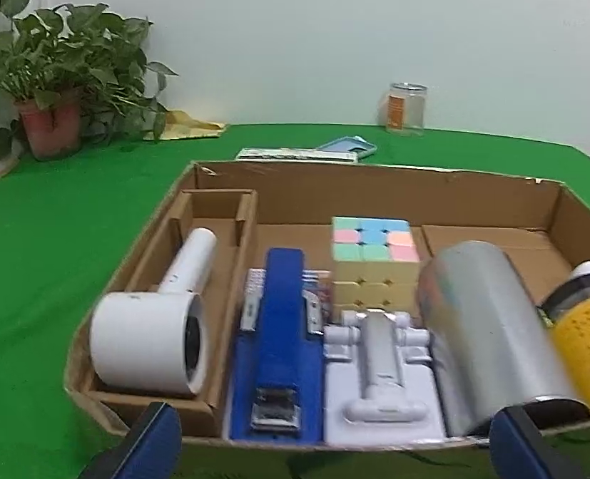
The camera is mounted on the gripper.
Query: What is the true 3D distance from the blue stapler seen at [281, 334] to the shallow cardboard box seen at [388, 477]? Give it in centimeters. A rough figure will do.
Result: 10 cm.
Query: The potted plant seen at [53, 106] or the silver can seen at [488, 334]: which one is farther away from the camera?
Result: The potted plant.
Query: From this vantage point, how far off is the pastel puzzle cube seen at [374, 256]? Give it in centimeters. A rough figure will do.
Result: 29 cm.
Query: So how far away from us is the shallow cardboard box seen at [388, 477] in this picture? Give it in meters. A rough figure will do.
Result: 0.20 m.
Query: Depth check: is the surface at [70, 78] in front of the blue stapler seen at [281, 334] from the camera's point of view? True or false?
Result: False.
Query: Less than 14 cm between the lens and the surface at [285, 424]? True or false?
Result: False.
